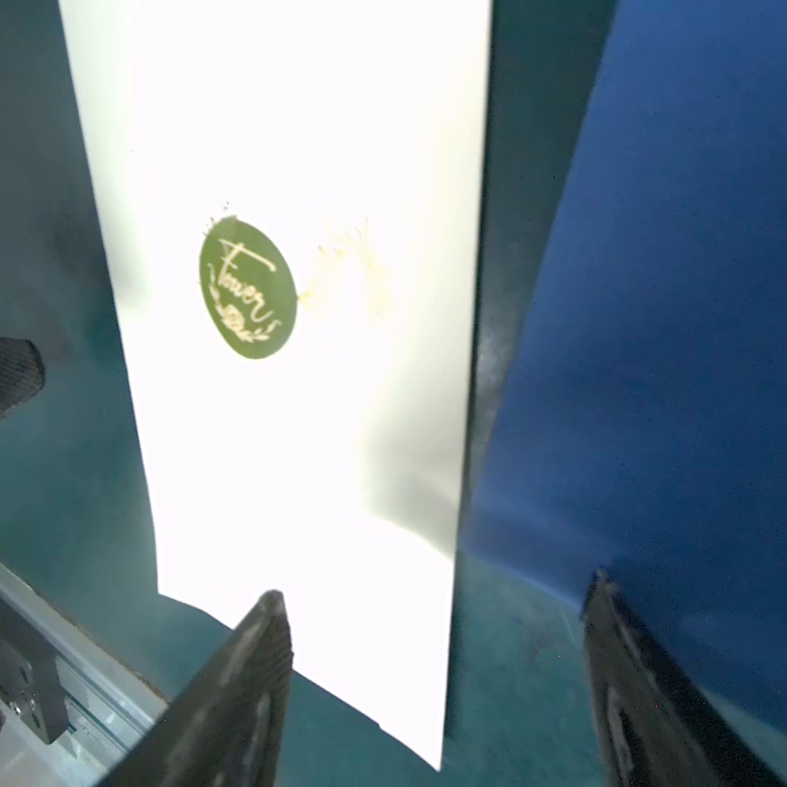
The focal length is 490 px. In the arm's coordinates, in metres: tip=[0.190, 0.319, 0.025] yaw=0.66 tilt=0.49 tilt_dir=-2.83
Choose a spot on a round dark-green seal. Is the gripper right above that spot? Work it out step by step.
Round dark-green seal: pixel (244, 273)
Where the gripper would land: (461, 572)
Gap right in the image ≈ -0.054 m
Gap up in the image ≈ 0.058 m
Image right, in the arm's axes = (cos(yaw), sin(yaw)) = (cos(0.66), sin(0.66)) = (0.790, 0.613)
Image up, in the arm's axes = (-sin(yaw), cos(yaw)) = (-0.613, 0.790)
Move = gap right · image right + gap up · image up = -0.054 · (0.790, 0.613) + 0.058 · (-0.613, 0.790) = (-0.078, 0.013) m
New position = tip + move = (0.190, 0.319) + (-0.078, 0.013) = (0.112, 0.332) m
Distance to move = √((-0.078)² + 0.013²) = 0.079 m
Lined up (within 0.02 m)? 0.079 ≥ 0.02, so no
